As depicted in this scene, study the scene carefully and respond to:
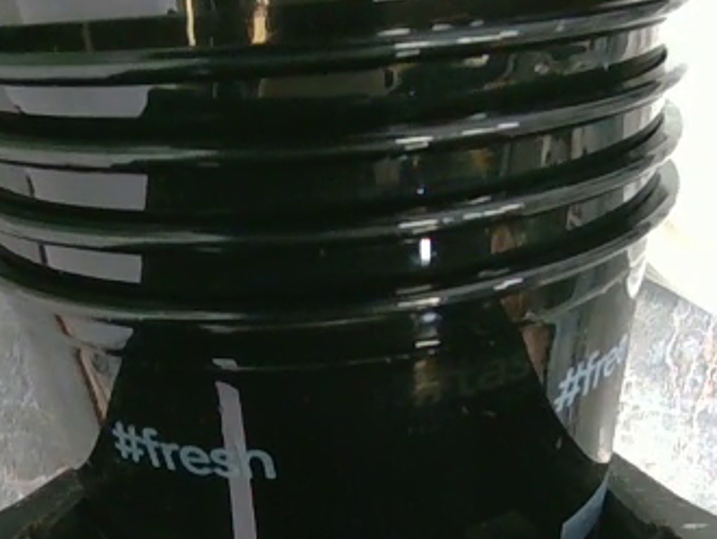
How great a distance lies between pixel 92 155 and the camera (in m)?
0.078

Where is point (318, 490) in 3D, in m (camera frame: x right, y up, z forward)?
(-0.004, -0.023, 0.086)

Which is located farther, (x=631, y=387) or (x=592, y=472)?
(x=631, y=387)

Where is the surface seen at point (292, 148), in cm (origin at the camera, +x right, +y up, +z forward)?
(-0.6, 1.0, 7.3)

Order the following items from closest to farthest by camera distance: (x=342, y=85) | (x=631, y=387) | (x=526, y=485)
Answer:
1. (x=342, y=85)
2. (x=526, y=485)
3. (x=631, y=387)

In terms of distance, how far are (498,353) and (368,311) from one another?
15 mm

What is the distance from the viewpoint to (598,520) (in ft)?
0.368

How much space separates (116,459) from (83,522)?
0.020 meters

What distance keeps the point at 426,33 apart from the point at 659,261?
10.1 cm

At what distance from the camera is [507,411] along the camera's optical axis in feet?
0.287

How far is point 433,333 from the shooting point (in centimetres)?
8.0

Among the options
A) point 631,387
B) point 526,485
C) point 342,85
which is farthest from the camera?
point 631,387

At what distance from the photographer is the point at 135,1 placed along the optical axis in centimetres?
7.3

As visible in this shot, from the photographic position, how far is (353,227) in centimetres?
7.5

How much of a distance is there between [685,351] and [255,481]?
0.105m

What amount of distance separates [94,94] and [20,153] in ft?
0.036

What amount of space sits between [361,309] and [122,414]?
3.0 cm

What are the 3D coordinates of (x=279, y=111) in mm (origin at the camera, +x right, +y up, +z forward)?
(-7, 13, 74)

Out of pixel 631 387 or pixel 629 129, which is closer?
pixel 629 129

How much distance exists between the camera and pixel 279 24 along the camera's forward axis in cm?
7.1

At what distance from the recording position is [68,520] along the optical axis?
4.07 inches

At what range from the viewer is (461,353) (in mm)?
82

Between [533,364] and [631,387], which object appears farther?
[631,387]
